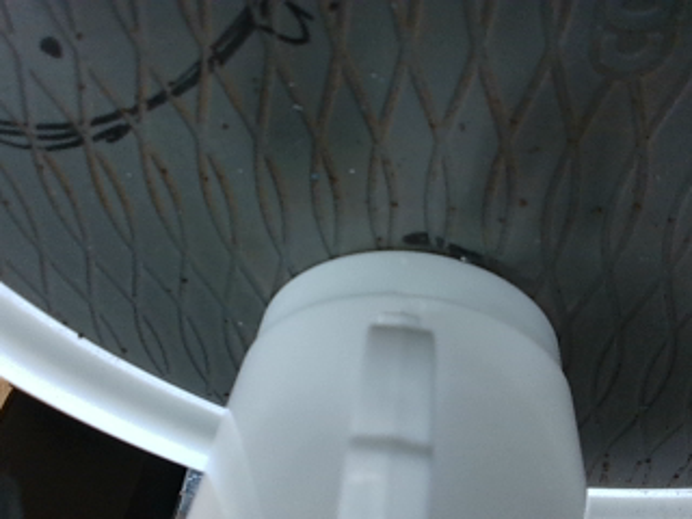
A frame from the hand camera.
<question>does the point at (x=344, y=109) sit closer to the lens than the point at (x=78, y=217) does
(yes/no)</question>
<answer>yes</answer>
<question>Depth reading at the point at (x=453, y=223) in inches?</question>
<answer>4.6</answer>
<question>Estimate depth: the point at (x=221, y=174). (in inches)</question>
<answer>4.5</answer>
